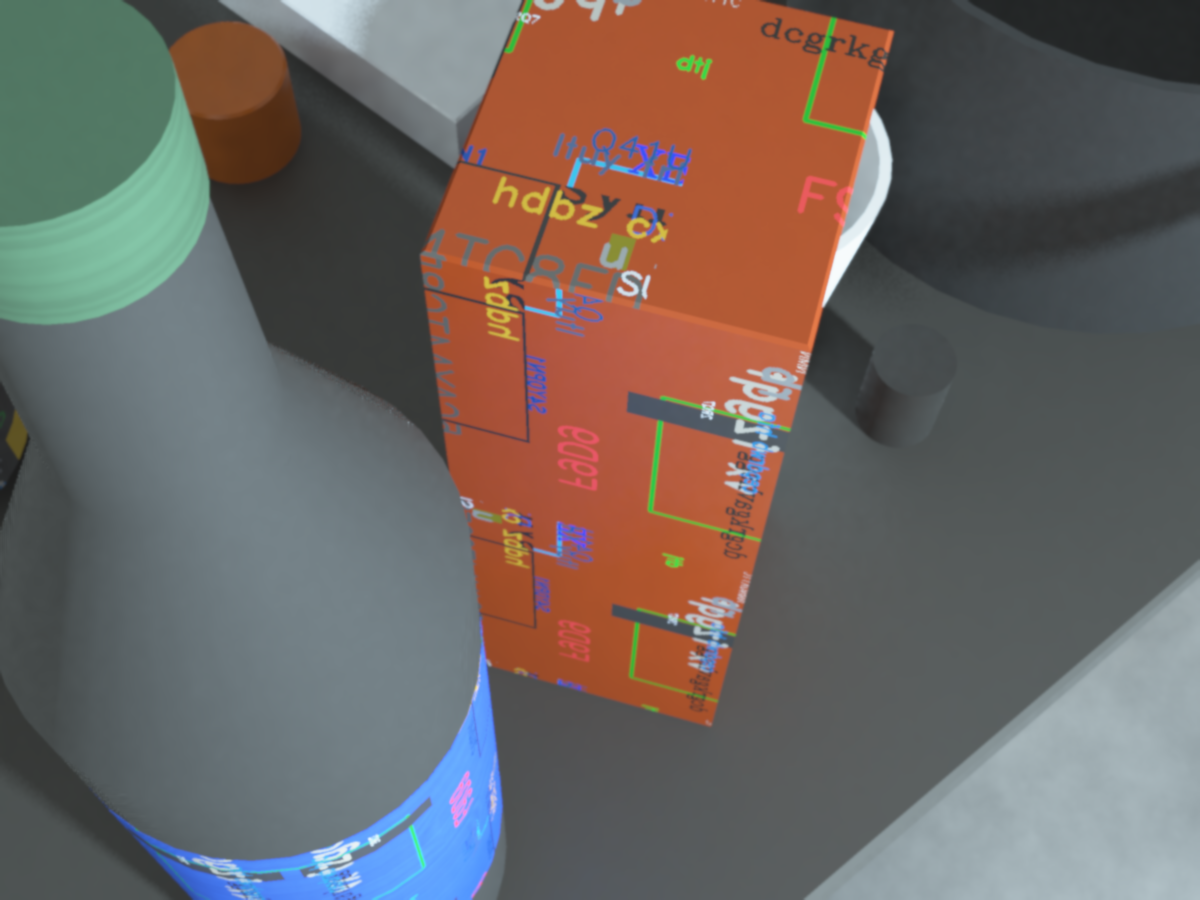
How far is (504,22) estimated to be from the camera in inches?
20.43

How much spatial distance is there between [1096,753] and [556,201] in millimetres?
1021

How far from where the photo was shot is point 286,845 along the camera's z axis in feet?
0.880

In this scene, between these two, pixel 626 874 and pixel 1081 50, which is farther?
pixel 1081 50

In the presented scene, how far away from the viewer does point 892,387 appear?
455mm

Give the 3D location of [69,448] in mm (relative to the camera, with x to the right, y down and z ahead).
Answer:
(-62, 0, 192)

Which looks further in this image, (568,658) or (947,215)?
(947,215)

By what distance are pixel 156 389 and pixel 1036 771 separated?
3.587 feet

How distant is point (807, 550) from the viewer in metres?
0.467

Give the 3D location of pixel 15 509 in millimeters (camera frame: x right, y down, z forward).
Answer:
(-82, 8, 231)

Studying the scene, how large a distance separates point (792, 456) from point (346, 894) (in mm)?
218

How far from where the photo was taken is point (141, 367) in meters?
0.178

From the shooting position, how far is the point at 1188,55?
548mm

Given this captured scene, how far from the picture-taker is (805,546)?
0.467 meters

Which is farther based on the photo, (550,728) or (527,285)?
(550,728)

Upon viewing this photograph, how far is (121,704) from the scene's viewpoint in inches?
9.07

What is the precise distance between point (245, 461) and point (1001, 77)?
0.906ft

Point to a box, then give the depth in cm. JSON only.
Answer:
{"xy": [638, 321], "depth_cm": 27.1}
